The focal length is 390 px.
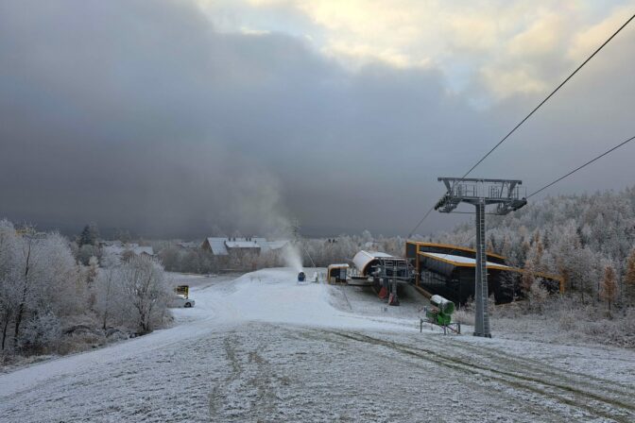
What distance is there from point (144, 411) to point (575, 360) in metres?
15.9

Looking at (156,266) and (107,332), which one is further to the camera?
(156,266)

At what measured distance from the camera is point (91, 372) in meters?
17.9

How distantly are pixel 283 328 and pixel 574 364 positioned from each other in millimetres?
17162

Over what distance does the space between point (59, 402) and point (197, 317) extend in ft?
117

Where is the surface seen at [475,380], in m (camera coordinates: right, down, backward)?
(5.09, 5.43, -12.39)

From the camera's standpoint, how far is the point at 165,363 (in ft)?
54.2

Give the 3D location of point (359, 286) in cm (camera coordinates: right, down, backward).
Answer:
(822, 1468, -7525)

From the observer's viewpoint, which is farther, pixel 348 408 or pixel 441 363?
pixel 441 363

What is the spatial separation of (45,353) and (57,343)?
2.39 m

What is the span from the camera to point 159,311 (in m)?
43.0

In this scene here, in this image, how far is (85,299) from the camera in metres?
54.2

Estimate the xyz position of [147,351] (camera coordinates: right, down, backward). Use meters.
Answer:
(-9.46, 7.83, -21.48)

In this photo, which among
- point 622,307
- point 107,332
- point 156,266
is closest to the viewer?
point 107,332

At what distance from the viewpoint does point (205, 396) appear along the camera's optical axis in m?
11.2

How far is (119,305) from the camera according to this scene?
143 feet

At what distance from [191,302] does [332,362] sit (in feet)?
158

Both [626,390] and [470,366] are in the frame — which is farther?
[470,366]

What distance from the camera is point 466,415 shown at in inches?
367

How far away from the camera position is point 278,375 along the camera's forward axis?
13.0 m

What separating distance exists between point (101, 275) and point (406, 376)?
1839 inches

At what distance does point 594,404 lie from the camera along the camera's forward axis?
9.99m

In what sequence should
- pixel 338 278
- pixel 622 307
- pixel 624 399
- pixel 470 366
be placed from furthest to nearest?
1. pixel 338 278
2. pixel 622 307
3. pixel 470 366
4. pixel 624 399
